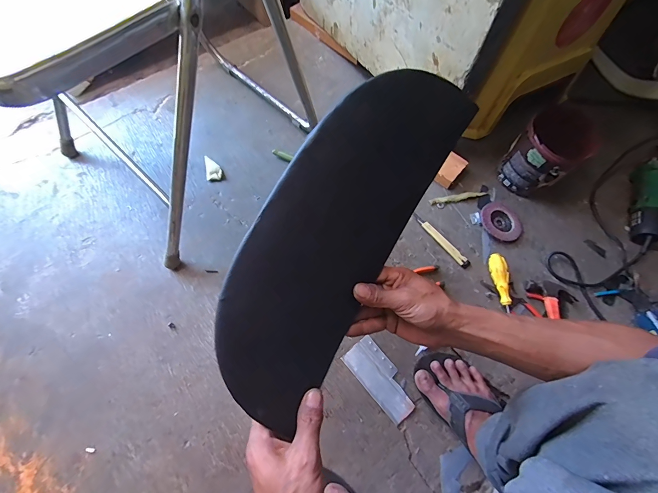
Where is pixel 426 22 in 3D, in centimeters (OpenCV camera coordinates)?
(18.6, -42.9, 60.0)

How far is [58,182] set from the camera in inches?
29.02

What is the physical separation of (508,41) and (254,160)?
0.583 m

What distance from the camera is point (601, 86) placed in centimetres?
90.2

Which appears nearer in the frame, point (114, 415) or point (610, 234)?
point (114, 415)

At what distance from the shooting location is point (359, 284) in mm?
366

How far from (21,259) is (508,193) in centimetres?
109.3

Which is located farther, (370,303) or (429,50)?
(429,50)

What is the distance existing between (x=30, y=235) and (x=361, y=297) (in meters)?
0.760

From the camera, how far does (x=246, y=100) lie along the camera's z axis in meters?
0.837

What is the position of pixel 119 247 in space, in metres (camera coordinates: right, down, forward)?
(-0.452, 0.003, 0.690)

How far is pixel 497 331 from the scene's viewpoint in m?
0.353

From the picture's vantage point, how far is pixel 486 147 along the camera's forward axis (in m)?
0.808

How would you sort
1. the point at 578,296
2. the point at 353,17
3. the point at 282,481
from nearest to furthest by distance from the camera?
1. the point at 282,481
2. the point at 578,296
3. the point at 353,17

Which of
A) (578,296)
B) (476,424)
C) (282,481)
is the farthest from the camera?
(578,296)

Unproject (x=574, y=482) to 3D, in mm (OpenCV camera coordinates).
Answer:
(179, 172, 232)

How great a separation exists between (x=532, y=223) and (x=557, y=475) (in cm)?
61.2

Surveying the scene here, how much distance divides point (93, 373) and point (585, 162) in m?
1.048

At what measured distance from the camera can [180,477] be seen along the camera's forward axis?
1.758 ft

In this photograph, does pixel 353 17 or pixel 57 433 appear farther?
pixel 353 17

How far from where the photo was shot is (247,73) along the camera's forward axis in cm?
88.0

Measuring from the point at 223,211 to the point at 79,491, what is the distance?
1.792 ft

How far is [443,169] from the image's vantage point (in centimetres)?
74.0
